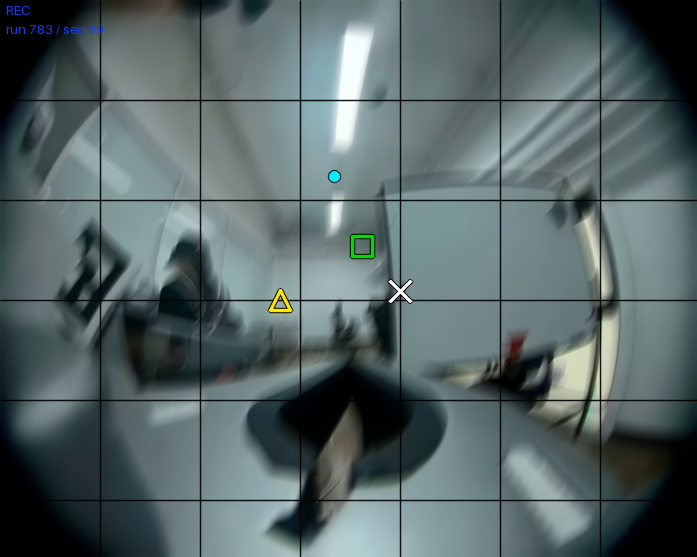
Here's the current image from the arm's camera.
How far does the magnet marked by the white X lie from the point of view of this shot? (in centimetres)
It's about 69 centimetres away.
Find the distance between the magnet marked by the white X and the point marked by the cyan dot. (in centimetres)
Around 262 centimetres, point to point.
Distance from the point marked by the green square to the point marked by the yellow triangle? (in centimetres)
Close to 254 centimetres.
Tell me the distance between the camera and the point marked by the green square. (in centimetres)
Depth: 418 centimetres.
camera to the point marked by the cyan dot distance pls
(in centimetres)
The depth is 257 centimetres.
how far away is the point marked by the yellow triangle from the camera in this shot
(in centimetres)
The camera is 403 centimetres from the point marked by the yellow triangle.
